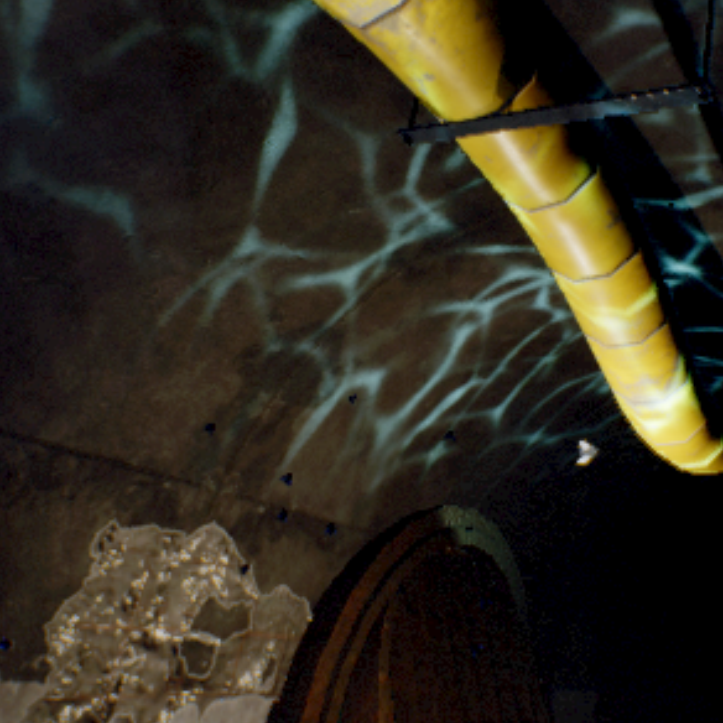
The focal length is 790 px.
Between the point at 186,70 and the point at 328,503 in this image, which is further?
the point at 328,503

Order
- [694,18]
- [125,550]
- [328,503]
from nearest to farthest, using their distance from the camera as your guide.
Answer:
1. [694,18]
2. [125,550]
3. [328,503]

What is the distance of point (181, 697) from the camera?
14.5ft

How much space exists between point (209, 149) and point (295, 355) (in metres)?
1.38

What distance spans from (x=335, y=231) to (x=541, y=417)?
9.44ft

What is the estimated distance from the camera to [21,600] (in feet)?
12.1

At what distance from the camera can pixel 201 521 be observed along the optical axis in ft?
14.4

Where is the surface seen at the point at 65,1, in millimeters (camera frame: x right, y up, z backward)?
(-998, 1245, -2756)

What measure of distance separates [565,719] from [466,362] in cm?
501

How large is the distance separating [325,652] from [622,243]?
315 centimetres

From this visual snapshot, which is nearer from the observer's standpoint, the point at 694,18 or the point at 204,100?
the point at 694,18

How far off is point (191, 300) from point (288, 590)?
207 centimetres

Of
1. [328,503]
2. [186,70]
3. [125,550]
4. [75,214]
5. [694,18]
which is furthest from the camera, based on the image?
[328,503]

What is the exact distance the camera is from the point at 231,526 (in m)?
4.54

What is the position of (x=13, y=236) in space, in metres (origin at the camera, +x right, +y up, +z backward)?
(-1.35, 0.51, -3.28)

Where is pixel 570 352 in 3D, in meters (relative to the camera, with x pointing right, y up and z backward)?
(1.47, 0.07, -5.37)

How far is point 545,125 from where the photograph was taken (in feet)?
7.89

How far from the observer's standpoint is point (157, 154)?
3.24 meters

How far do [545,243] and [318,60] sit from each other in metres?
1.13

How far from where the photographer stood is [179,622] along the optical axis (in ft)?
14.3

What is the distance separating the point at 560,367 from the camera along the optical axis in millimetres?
5517

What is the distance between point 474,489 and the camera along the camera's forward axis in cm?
618

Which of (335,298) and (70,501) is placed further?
(335,298)
